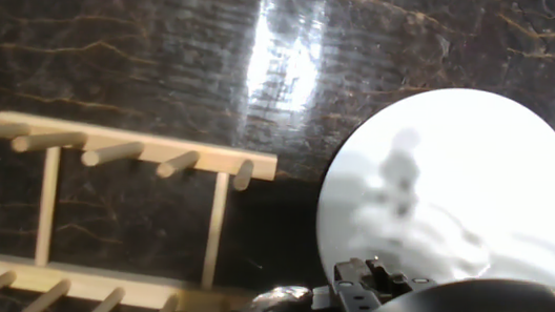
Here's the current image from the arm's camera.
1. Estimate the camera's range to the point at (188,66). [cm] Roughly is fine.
38
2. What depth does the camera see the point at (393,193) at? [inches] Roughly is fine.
15
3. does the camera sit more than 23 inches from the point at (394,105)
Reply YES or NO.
NO
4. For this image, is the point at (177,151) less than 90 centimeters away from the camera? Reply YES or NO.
YES
